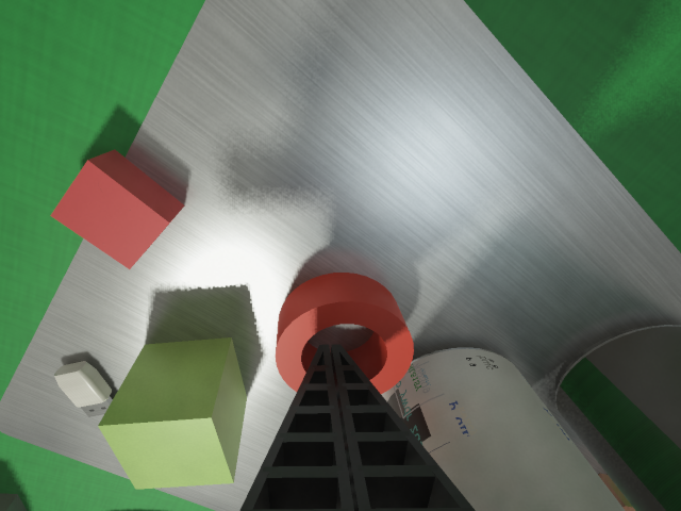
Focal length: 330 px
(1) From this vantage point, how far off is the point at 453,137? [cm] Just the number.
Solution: 11.1
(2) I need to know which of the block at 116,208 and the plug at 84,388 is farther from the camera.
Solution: plug
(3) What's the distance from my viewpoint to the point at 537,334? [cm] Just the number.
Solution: 15.6
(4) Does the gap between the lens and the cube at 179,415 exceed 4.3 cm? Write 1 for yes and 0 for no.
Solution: 1
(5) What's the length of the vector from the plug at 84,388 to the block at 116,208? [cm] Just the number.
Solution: 9.6
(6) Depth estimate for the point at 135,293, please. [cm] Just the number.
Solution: 12.3
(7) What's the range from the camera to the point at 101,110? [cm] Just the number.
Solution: 9.3
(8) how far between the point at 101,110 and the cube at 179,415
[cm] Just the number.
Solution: 10.0
